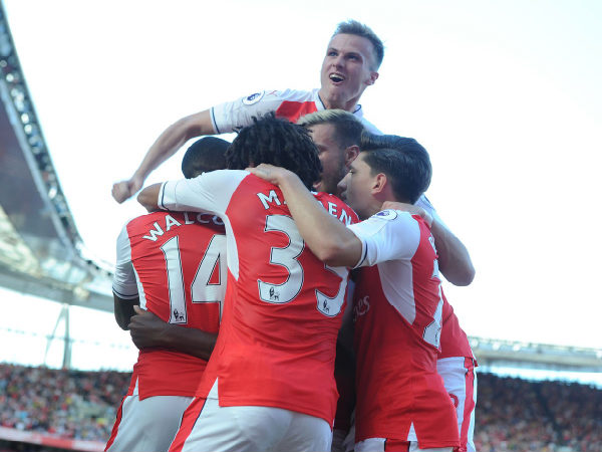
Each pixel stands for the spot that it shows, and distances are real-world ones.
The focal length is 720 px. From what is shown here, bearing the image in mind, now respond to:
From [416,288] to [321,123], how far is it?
1092 millimetres

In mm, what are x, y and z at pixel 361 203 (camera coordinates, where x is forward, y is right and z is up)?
(3277, 278, 103)

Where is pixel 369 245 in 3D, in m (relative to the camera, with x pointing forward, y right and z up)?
(2.63, 0.25, -0.07)

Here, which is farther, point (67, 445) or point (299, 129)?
point (67, 445)

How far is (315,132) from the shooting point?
3.64m

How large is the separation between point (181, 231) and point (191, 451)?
43.5 inches

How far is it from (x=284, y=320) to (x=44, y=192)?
16.7 meters

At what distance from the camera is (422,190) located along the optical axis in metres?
3.31

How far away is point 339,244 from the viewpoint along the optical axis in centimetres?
254

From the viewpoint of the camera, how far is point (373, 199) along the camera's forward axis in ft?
10.6

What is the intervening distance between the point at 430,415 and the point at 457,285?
3.43 ft

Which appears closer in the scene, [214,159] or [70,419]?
[214,159]

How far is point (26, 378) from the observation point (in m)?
24.0

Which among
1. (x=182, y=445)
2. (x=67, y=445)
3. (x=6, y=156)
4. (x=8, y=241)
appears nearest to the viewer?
(x=182, y=445)

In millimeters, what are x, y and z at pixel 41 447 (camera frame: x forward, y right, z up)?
(5469, -1983, -1692)

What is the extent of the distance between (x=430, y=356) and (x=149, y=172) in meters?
2.10

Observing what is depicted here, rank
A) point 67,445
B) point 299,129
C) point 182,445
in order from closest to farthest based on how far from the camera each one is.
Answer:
point 182,445 → point 299,129 → point 67,445

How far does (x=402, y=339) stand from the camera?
302 cm

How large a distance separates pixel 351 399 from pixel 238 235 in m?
1.14

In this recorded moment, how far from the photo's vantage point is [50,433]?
1902cm

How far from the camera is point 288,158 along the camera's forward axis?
289 cm

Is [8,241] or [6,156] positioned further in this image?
[8,241]

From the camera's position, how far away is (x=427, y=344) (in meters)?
3.07
